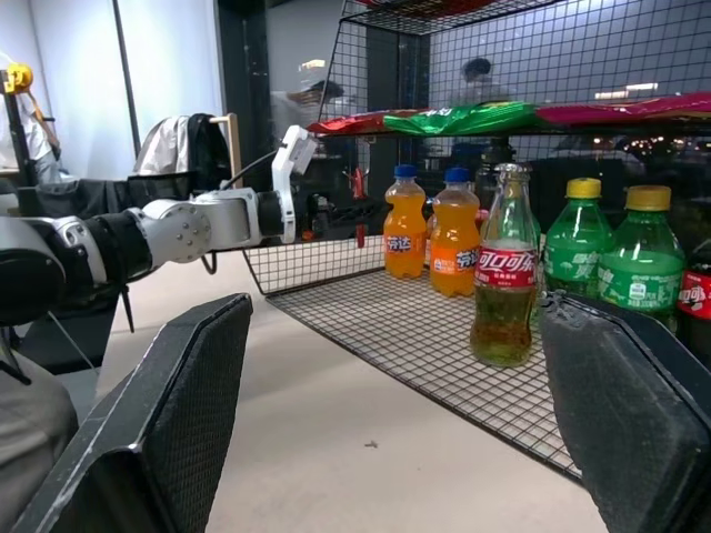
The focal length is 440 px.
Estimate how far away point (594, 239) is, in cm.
39.6
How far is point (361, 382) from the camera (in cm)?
37.5
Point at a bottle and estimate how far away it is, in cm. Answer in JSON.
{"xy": [504, 278], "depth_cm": 36.9}
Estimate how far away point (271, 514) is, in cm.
24.6
